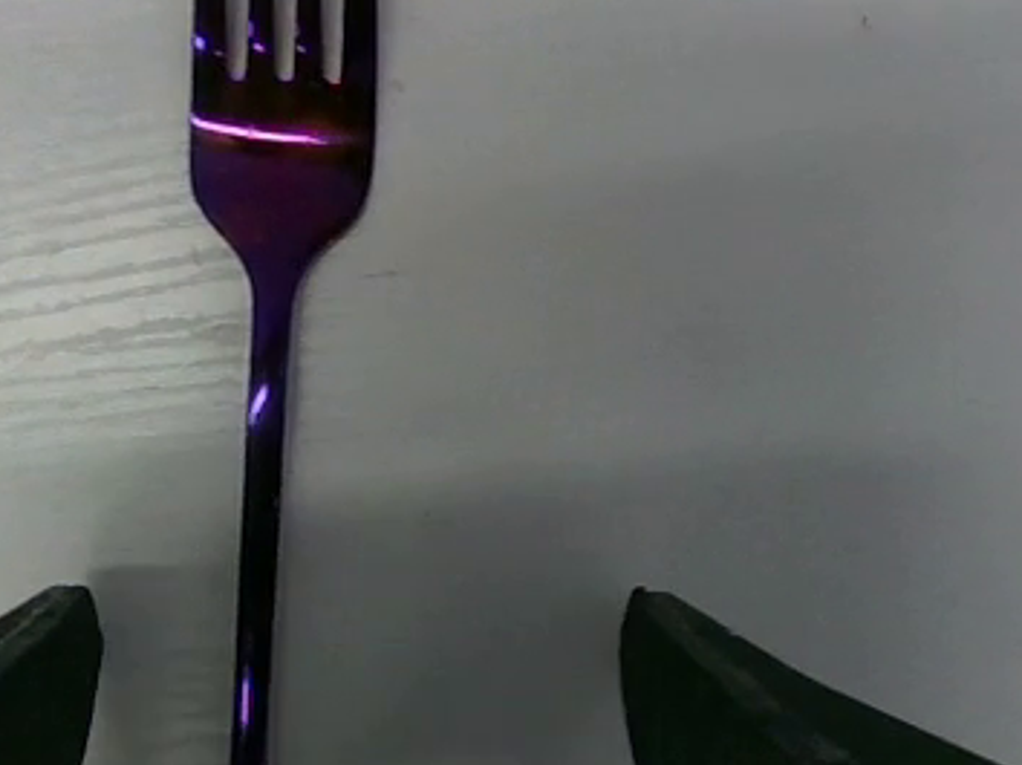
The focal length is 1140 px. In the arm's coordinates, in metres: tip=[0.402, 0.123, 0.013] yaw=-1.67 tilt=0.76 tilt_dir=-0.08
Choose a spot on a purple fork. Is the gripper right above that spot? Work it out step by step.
Purple fork: pixel (278, 171)
Where the gripper would land: (356, 601)
Gap right in the image ≈ -0.009 m
Gap up in the image ≈ 0.057 m
Image right, in the arm's axes = (cos(yaw), sin(yaw)) = (cos(-1.67), sin(-1.67)) = (-0.099, -0.995)
Image up, in the arm's axes = (-sin(yaw), cos(yaw)) = (0.995, -0.099)
Move = gap right × image right + gap up × image up = -0.009 × (-0.099, -0.995) + 0.057 × (0.995, -0.099) = (0.058, 0.003) m
New position = tip + move = (0.402, 0.123) + (0.058, 0.003) = (0.460, 0.126) m
Distance to move = √(0.058² + 0.003²) = 0.058 m
Lined up (within 0.02 m)? 0.058 ≥ 0.02, so no
